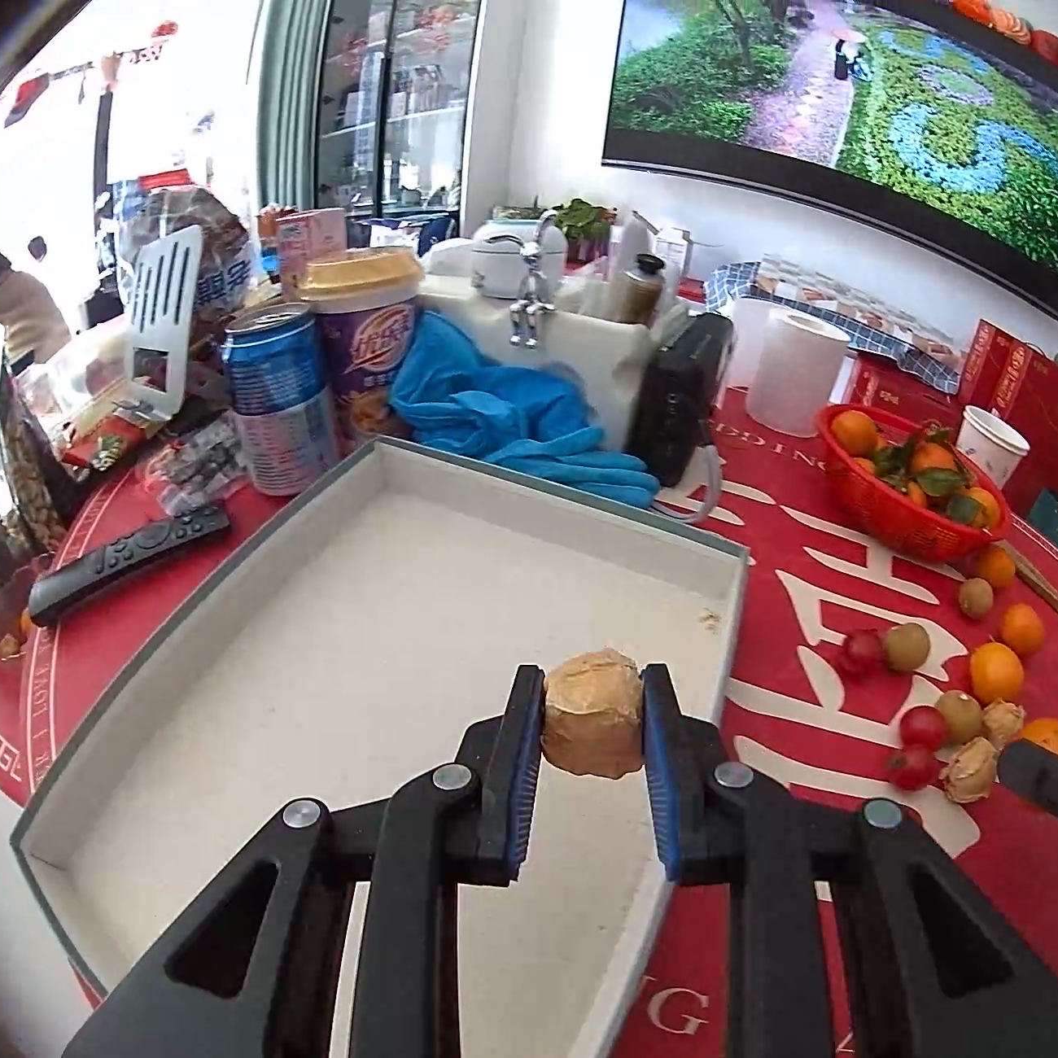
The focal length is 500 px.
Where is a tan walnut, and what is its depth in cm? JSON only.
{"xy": [594, 725], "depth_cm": 10.2}
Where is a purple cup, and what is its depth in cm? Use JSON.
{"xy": [368, 343], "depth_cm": 26.3}
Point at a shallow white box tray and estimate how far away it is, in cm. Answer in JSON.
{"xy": [358, 619], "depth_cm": 20.9}
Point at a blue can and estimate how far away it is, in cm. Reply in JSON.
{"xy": [277, 400], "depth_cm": 23.0}
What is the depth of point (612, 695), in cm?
10.5
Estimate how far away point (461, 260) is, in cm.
32.3
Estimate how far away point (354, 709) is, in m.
0.177
